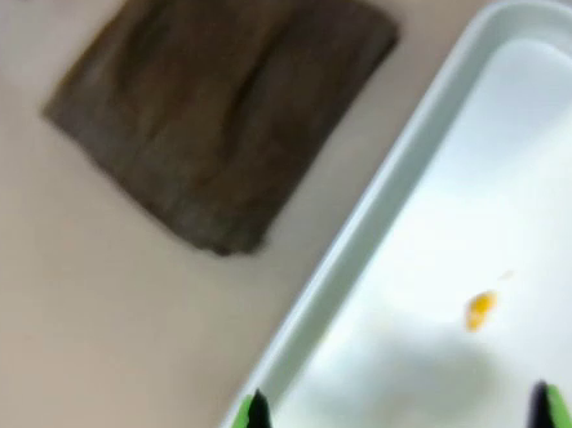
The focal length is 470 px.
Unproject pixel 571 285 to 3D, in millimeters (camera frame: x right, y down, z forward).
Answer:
(144, 33, 206)

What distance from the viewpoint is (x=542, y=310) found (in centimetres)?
20.7

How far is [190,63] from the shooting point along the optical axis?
0.810ft

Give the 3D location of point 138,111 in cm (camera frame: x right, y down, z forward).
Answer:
(-8.0, -5.7, 24.5)

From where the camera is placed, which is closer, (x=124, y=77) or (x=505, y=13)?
(x=505, y=13)

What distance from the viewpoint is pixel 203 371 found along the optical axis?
0.760 feet

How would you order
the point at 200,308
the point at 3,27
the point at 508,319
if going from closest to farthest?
the point at 508,319
the point at 200,308
the point at 3,27

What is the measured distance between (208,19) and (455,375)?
0.23 meters

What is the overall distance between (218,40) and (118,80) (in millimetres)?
61

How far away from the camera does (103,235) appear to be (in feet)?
0.83

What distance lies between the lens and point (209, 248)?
231 millimetres

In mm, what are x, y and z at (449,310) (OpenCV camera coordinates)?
(79, 46, 215)

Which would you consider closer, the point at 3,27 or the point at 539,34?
the point at 539,34

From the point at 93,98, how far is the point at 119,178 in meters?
0.05

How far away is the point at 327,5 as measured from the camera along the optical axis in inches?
9.49

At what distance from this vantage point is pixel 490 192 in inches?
8.70

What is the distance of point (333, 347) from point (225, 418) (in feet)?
0.23

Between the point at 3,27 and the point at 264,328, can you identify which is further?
the point at 3,27

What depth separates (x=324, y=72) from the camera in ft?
0.77

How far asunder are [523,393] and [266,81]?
206 mm

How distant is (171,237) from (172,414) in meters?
0.10

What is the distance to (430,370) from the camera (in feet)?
0.69

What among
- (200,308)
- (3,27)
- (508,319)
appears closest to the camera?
(508,319)
